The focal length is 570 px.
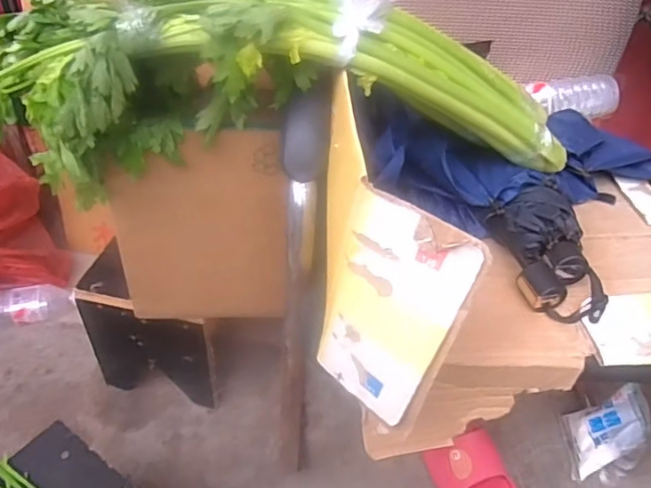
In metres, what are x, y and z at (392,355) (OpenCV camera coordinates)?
(0.052, 0.086, 0.445)

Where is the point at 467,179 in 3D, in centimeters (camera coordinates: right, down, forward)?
(17.1, -7.9, 68.0)

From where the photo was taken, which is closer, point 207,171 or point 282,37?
point 282,37

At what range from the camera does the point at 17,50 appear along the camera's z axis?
509mm

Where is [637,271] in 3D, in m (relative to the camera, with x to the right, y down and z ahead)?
(0.363, 0.032, 0.658)

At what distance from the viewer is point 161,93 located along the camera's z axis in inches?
22.83

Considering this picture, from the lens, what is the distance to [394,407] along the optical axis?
46.6 cm

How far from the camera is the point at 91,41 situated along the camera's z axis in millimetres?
461

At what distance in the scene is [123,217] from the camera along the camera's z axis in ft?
2.143

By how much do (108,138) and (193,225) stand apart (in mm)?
157

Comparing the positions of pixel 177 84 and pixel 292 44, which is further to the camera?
pixel 177 84

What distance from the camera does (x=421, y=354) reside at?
427 mm

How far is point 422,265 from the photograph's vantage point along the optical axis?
40.1cm

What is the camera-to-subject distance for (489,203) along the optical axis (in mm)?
655

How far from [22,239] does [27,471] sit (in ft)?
1.772

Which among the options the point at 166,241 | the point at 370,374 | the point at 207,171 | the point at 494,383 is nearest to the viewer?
the point at 370,374

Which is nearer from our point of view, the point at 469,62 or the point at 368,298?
the point at 368,298

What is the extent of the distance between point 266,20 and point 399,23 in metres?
0.148

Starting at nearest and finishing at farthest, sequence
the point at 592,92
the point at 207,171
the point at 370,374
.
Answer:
the point at 370,374, the point at 207,171, the point at 592,92

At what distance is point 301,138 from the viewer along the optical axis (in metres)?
0.541

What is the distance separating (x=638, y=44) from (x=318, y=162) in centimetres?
77.0

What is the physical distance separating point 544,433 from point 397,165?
0.619 metres

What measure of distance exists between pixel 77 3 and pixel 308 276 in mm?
321
